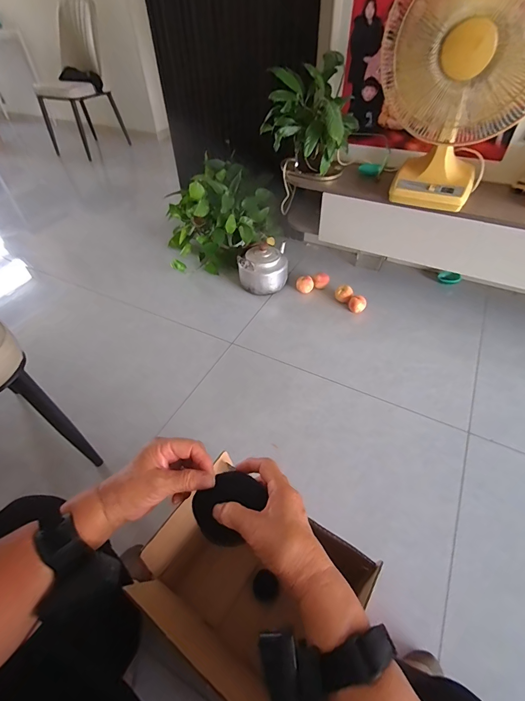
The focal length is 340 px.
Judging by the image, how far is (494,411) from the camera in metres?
1.001

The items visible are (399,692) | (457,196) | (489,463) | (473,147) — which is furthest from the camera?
(473,147)

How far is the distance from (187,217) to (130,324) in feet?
1.959

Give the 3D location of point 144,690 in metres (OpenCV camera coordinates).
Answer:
(-0.217, 0.622, 0.624)

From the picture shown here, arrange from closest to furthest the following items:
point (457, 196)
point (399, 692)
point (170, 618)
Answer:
point (399, 692) → point (170, 618) → point (457, 196)

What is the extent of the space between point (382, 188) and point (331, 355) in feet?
2.005

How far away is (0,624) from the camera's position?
11.87 inches

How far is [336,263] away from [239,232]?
46.2 cm

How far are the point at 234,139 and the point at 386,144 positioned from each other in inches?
25.95

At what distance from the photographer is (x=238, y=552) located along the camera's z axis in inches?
30.47

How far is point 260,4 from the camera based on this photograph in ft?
3.982

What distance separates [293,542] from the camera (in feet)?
1.009

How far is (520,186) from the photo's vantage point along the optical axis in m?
1.119

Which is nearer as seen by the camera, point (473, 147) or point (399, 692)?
point (399, 692)

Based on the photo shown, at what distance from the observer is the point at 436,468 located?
2.838 feet

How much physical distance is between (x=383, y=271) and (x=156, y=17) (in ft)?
4.536

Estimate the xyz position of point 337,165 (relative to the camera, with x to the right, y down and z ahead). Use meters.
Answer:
(0.283, -0.697, 1.284)

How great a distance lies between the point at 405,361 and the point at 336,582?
0.984 m

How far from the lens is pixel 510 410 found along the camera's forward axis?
99.9cm

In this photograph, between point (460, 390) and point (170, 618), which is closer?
point (170, 618)

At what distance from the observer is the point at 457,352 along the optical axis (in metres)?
1.169

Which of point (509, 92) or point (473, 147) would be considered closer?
point (509, 92)

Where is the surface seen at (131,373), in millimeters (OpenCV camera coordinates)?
(-432, 76, 1121)
